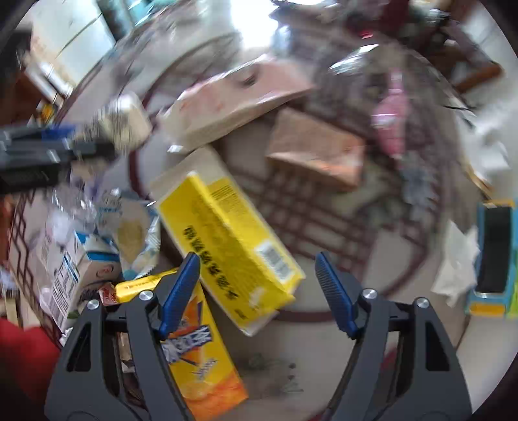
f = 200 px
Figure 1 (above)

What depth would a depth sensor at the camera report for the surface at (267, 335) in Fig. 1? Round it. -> 15 centimetres
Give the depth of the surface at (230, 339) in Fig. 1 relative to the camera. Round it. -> 15 centimetres
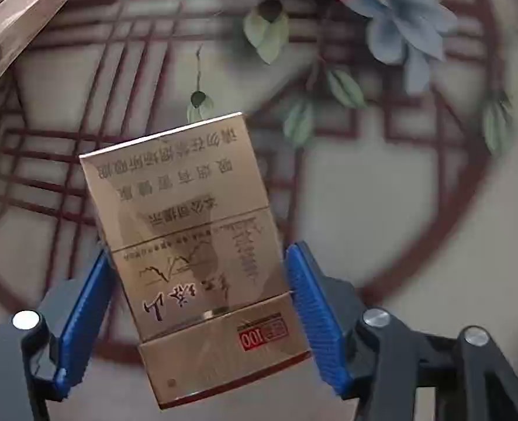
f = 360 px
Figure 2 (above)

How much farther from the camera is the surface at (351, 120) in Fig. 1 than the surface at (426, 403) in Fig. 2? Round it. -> 7 centimetres
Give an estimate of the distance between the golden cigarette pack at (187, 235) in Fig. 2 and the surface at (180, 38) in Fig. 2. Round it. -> 13 centimetres
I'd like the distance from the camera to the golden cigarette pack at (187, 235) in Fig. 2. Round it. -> 11 centimetres
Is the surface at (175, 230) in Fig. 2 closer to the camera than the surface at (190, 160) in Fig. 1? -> Yep
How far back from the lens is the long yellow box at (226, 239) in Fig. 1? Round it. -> 12 centimetres
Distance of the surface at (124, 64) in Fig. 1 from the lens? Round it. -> 22 centimetres
